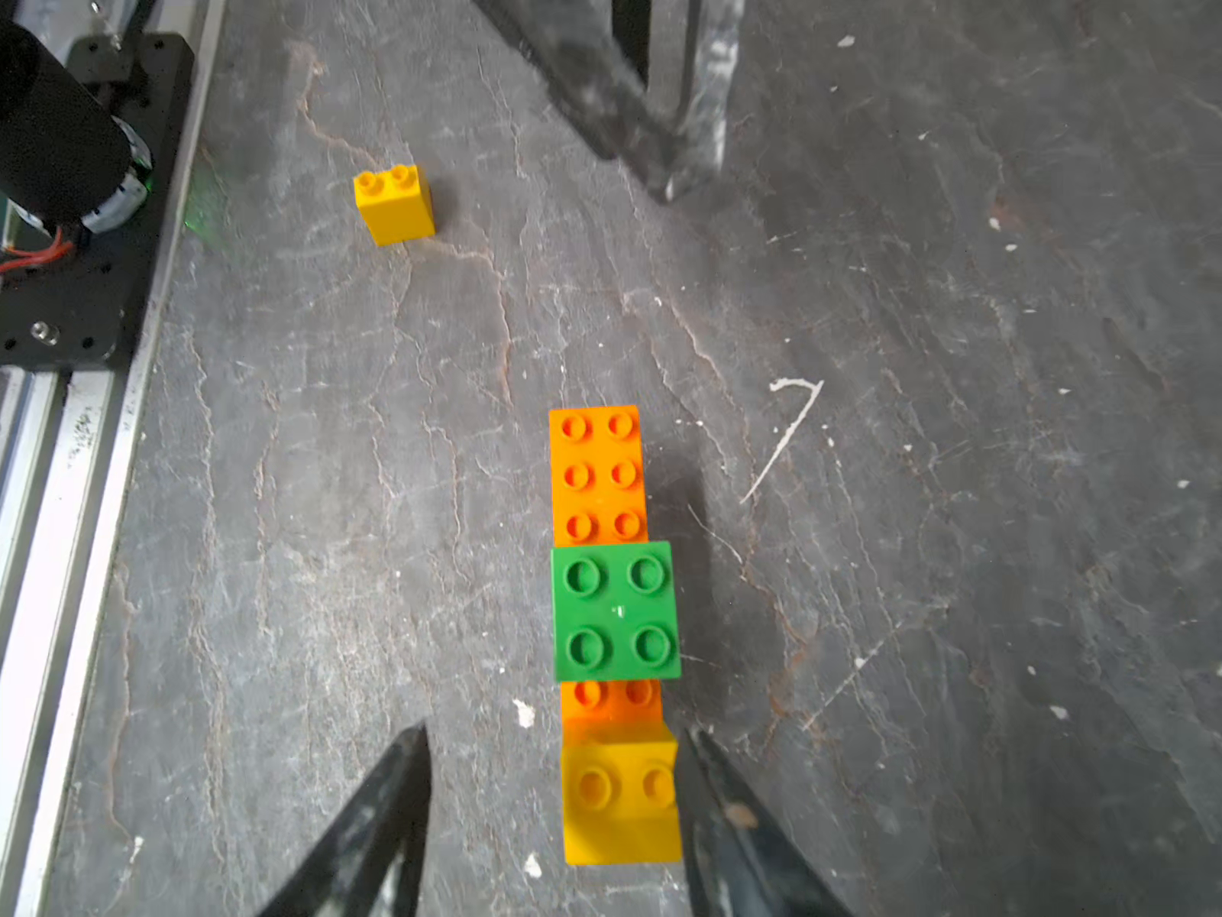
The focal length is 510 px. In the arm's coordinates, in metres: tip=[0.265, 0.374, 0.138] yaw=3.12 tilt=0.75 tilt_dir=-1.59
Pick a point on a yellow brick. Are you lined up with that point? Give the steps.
Yellow brick: pixel (619, 793)
Where the gripper would land if lowered vertically: (562, 702)
Error right in the picture ≈ 0.014 m
Error up in the picture ≈ -0.017 m
Picture right, in the arm's axes = (cos(yaw), sin(yaw)) = (cos(3.12), sin(3.12)) = (-1.000, 0.022)
Picture up, in the arm's axes = (-sin(yaw), cos(yaw)) = (-0.022, -1.000)
Move = error right * picture right + error up * picture up = 0.014 * (-1.000, 0.022) + (-0.017) * (-0.022, -1.000) = (-0.014, 0.017) m
New position = tip + move = (0.265, 0.374) + (-0.014, 0.017) = (0.251, 0.391) m
Distance to move = sqrt((-0.014)^2 + 0.017^2) = 0.022 m
Lined up (within 0.02 m)? 0.022 >= 0.02, so no
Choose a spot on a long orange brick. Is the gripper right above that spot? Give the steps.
Long orange brick: pixel (596, 468)
Where the gripper would land if lowered vertically: (562, 702)
Error right in the picture ≈ 0.012 m
Error up in the picture ≈ 0.068 m
Picture right, in the arm's axes = (cos(yaw), sin(yaw)) = (cos(3.12), sin(3.12)) = (-1.000, 0.022)
Picture up, in the arm's axes = (-sin(yaw), cos(yaw)) = (-0.022, -1.000)
Move = error right * picture right + error up * picture up = 0.012 * (-1.000, 0.022) + 0.068 * (-0.022, -1.000) = (-0.013, -0.068) m
New position = tip + move = (0.265, 0.374) + (-0.013, -0.068) = (0.252, 0.306) m
Distance to move = sqrt((-0.013)^2 + (-0.068)^2) = 0.069 m
Lined up (within 0.02 m)? 0.069 >= 0.02, so no
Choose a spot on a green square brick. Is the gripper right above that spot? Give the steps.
Green square brick: pixel (615, 612)
Where the gripper would land if lowered vertically: (562, 702)
Error right in the picture ≈ 0.014 m
Error up in the picture ≈ 0.023 m
Picture right, in the arm's axes = (cos(yaw), sin(yaw)) = (cos(3.12), sin(3.12)) = (-1.000, 0.022)
Picture up, in the arm's axes = (-sin(yaw), cos(yaw)) = (-0.022, -1.000)
Move = error right * picture right + error up * picture up = 0.014 * (-1.000, 0.022) + 0.023 * (-0.022, -1.000) = (-0.015, -0.023) m
New position = tip + move = (0.265, 0.374) + (-0.015, -0.023) = (0.250, 0.351) m
Distance to move = sqrt((-0.015)^2 + (-0.023)^2) = 0.027 m
Lined up (within 0.02 m)? 0.027 >= 0.02, so no
